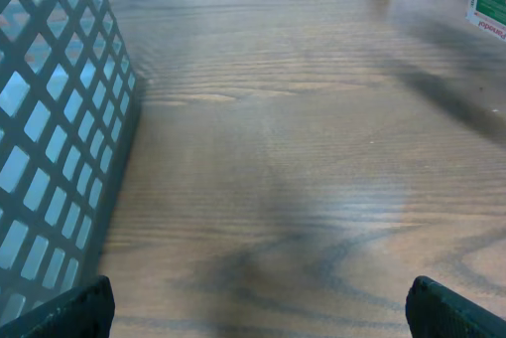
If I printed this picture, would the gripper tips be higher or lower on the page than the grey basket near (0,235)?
The gripper tips are lower in the picture.
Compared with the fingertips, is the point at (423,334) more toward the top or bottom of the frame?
The point at (423,334) is closer to the bottom edge than the fingertips.
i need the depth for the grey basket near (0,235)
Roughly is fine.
Maybe 0.17 metres.
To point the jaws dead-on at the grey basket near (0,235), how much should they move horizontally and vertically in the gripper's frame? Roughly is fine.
It's 0.14 metres left and 0.03 metres down in the gripper's frame.
